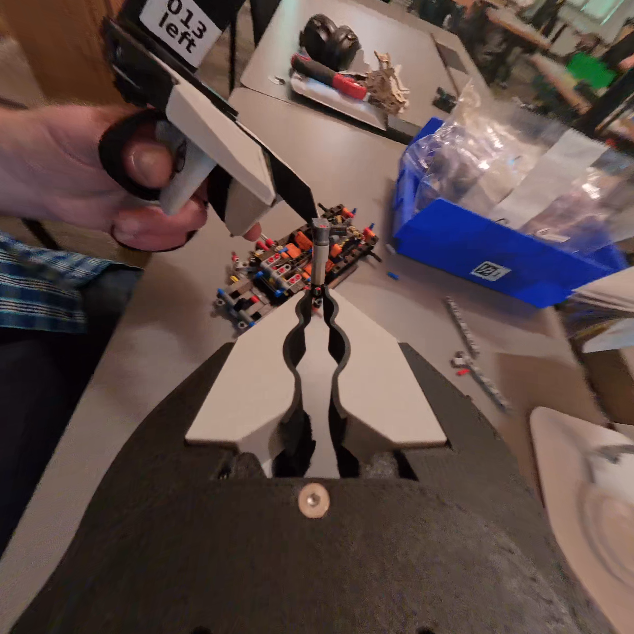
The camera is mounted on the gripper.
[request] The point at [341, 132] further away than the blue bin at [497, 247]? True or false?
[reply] true
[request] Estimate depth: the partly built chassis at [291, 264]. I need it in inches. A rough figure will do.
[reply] Depth: 11 in.
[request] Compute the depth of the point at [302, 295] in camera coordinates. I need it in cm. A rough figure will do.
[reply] The depth is 12 cm.
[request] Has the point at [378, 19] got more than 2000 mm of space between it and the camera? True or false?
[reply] false
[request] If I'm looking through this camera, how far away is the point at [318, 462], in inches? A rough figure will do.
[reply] Roughly 9 in.
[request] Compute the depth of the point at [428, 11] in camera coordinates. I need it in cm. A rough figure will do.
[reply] Looks like 132 cm.
